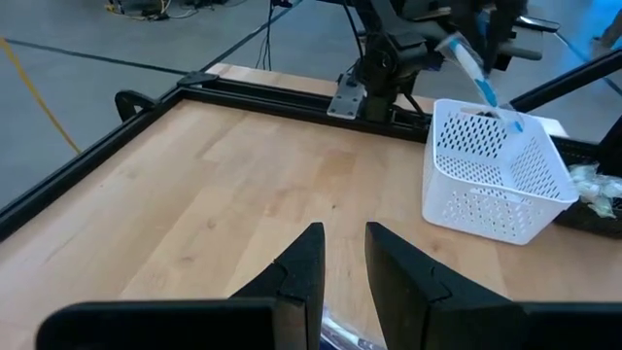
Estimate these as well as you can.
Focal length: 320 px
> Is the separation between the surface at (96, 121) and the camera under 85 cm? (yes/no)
No.
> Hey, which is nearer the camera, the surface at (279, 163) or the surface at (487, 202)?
I'd say the surface at (487, 202).
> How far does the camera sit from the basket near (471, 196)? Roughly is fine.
About 34 cm from the camera.
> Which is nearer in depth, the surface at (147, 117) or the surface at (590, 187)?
Pretty sure it's the surface at (590, 187).
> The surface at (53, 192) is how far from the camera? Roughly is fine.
38 cm, roughly.
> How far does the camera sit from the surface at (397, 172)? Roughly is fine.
47 cm from the camera.
